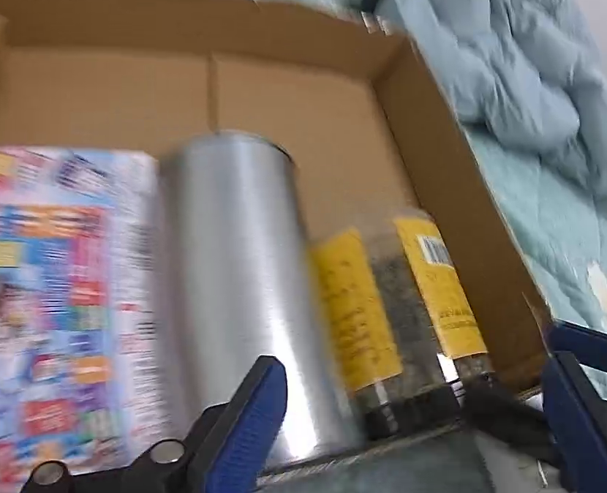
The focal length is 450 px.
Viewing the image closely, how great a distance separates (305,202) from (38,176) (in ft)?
0.590

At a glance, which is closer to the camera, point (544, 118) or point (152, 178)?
point (152, 178)

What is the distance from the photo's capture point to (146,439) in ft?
0.564

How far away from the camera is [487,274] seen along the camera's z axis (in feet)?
0.978

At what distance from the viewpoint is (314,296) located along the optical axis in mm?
188

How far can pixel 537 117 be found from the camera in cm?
43.5

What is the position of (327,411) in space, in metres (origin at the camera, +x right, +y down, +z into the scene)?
(0.007, 0.061, 0.159)

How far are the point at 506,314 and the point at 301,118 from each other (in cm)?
22.2

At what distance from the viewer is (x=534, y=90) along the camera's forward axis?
0.431 m

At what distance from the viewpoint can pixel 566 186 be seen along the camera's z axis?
0.499 metres

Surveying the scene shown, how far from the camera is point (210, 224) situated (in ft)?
0.642

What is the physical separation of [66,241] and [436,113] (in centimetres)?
29.0

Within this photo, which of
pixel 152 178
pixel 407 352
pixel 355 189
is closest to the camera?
pixel 407 352

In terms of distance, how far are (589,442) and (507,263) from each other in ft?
0.755

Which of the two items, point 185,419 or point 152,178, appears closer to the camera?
point 185,419

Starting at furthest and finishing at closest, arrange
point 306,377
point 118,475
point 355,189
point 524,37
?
point 524,37, point 355,189, point 306,377, point 118,475

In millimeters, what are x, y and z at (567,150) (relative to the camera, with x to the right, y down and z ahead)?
(316, -119, 470)

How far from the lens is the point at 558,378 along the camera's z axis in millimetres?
90

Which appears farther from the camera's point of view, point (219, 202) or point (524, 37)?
point (524, 37)

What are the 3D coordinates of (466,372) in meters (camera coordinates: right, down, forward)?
(0.071, 0.057, 0.186)

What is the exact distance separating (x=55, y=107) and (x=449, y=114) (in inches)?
12.01

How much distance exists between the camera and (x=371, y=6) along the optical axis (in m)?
0.489

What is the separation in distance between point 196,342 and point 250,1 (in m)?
0.277
